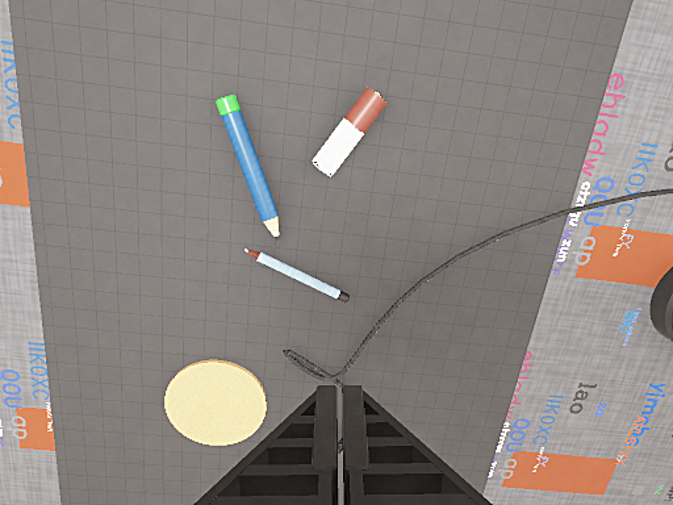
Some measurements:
d(the coaster at (216, 403), the battery at (350, 132)) - 26.3 centimeters
further back: the battery at (350, 132) or the spot at pixel (113, 320) - the spot at pixel (113, 320)
Euclidean distance the pen at (299, 275) to the marker at (249, 162) - 9.7 centimeters
the spot at pixel (232, 38) compared to the coaster at (216, 403), nearer - the spot at pixel (232, 38)
